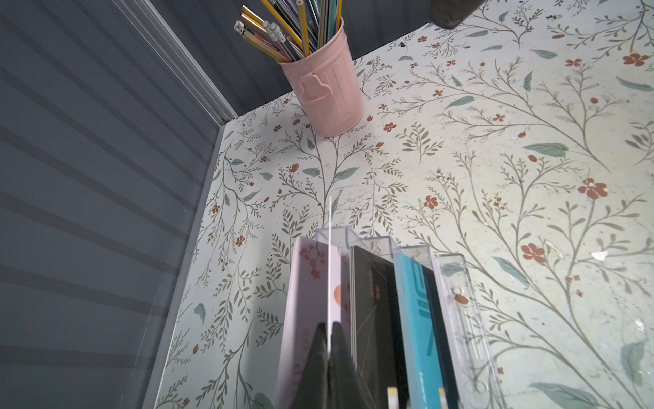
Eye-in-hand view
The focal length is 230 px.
measured depth of point <272, 229> = 308 millimetres
depth reading for point <271, 369> = 218 millimetres
foreground pick, point <236, 92> vs point <158, 63> = point <158, 63>
point <261, 252> distance to camera = 295 millimetres
camera depth of point <79, 134> = 286 millimetres
point <90, 234> z-depth = 270 millimetres
